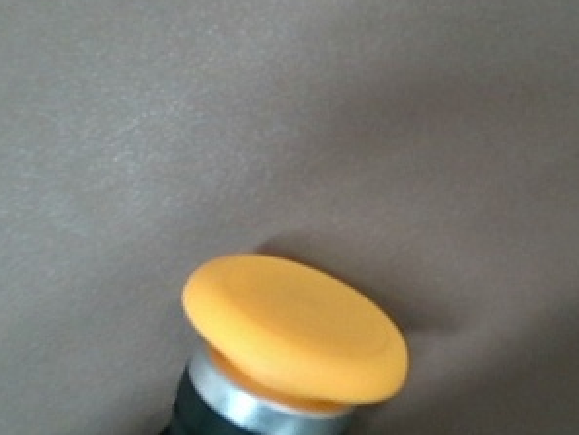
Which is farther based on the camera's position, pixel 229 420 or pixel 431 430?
pixel 431 430

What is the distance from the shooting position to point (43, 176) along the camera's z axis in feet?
0.494

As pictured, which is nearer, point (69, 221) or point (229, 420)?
point (229, 420)

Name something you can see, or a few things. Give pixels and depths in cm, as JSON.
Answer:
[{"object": "yellow button", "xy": [293, 330], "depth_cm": 11.9}]

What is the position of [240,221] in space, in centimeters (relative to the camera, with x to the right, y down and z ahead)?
(-0.9, 0.1, 14.4)

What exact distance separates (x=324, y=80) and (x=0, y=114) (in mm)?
63

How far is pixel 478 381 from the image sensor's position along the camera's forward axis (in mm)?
140

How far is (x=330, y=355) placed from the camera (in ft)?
0.384

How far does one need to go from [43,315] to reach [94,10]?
0.060m

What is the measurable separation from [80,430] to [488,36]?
11.1cm

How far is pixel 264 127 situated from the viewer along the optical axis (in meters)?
0.141

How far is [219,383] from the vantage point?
0.394ft

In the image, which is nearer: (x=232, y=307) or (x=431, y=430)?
(x=232, y=307)

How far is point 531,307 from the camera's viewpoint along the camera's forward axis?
0.136 m

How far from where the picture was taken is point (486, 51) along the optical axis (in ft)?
0.429

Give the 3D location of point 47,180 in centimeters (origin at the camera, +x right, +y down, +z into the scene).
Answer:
(-4.6, -0.7, 15.0)

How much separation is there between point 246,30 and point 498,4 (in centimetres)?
4.5

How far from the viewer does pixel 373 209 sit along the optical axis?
0.456 feet
